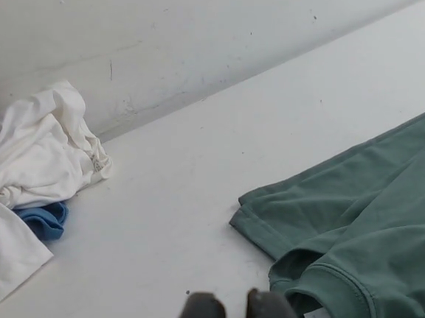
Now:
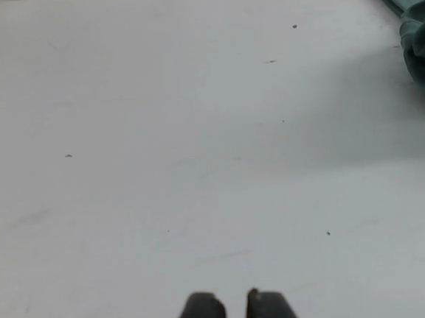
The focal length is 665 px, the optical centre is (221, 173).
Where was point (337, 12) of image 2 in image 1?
[218, 266]
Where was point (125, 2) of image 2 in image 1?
[35, 309]
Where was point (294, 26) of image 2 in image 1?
[186, 292]
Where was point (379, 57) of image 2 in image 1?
hidden
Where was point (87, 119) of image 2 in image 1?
out of view
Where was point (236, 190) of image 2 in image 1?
out of view
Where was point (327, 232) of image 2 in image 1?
out of view
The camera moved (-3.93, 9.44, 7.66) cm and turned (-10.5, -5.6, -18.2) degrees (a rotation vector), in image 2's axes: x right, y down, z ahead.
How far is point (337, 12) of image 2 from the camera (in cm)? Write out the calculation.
Same point in image 1: (218, 266)
Lens distortion: small
With the camera's turn undone = (218, 266) rotated by (10.5, 5.6, 18.2) degrees = (272, 150)
Disparity in y = 150 - 12 = 138 px
Pixels from centre = 150 - 173 = -23 px
Depth = (focal length * move down - pixels from centre * move ahead) / disparity = (665 * 9.44 - (-23) * 7.66) / 138 = (6277.6 - (-176.18)) / 138 = 6453.78 / 138 = 46.8 cm
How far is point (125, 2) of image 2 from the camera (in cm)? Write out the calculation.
Same point in image 1: (35, 309)
Lens distortion: small
With the camera's turn undone = (35, 309) rotated by (10.5, 5.6, 18.2) degrees = (92, 133)
Disparity in y = 133 - 2 = 131 px
Pixels from centre = 133 - 173 = -40 px
Depth = (focal length * move down - pixels from centre * move ahead) / disparity = (665 * 9.44 - (-40) * 7.66) / 131 = (6277.6 - (-306.4)) / 131 = 6584 / 131 = 50.3 cm
